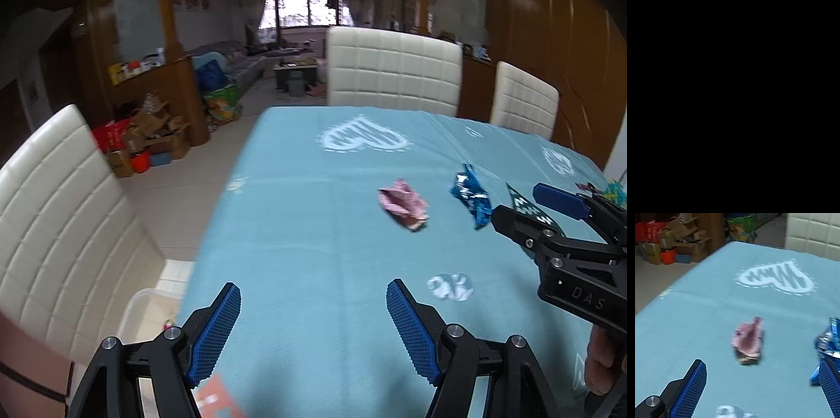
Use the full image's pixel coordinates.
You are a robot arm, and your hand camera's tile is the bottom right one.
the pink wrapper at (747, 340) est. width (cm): 3.8
